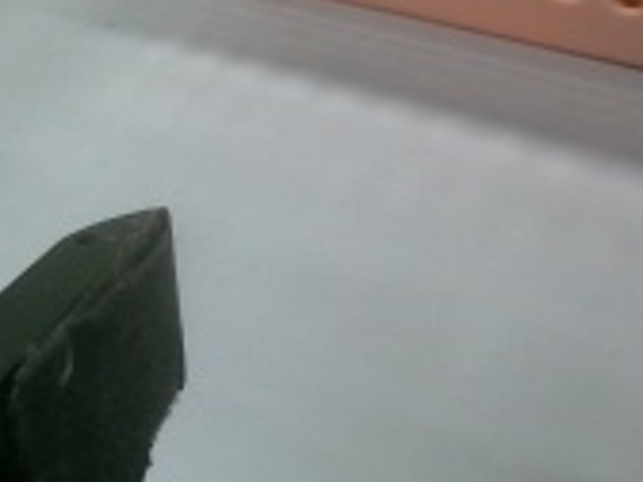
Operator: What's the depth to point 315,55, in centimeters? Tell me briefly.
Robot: Point 315,55 is at a depth of 22.5 centimeters.
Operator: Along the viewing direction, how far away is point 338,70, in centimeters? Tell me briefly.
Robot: From where the picture was taken, point 338,70 is about 21.8 centimeters away.
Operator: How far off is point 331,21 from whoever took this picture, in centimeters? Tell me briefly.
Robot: Point 331,21 sits 23.2 centimeters from the camera.
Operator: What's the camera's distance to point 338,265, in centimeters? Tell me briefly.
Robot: The camera is separated from point 338,265 by 17.7 centimeters.
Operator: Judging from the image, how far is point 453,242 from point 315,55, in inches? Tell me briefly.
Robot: The distance from point 453,242 to point 315,55 is 3.1 inches.
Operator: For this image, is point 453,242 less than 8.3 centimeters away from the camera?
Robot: no
